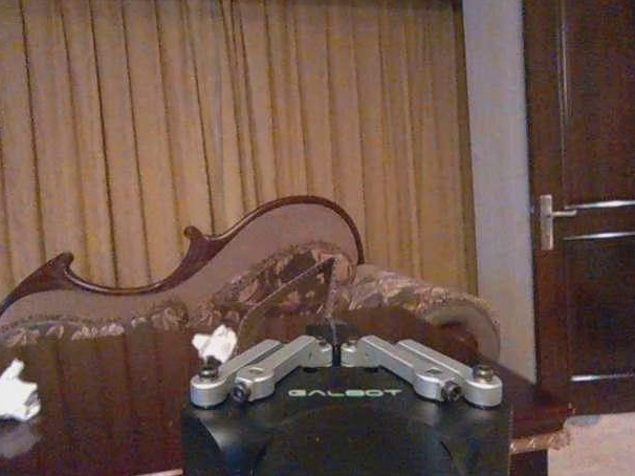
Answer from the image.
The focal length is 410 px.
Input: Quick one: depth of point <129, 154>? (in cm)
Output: 230.6 cm or so.
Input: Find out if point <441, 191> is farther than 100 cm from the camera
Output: Yes
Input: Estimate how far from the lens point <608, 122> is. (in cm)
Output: About 177.5 cm from the camera.
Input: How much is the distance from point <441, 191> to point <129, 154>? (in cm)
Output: I get 194.6 cm.
